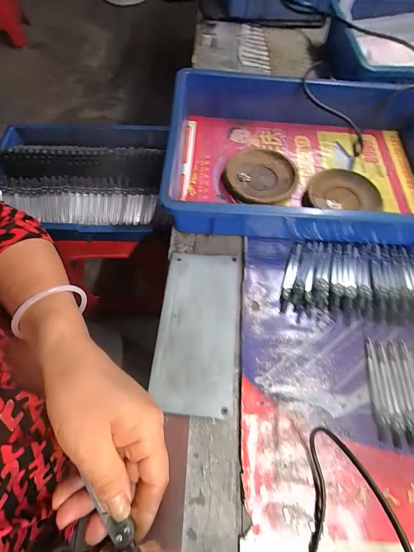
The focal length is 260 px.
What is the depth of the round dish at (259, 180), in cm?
42.4
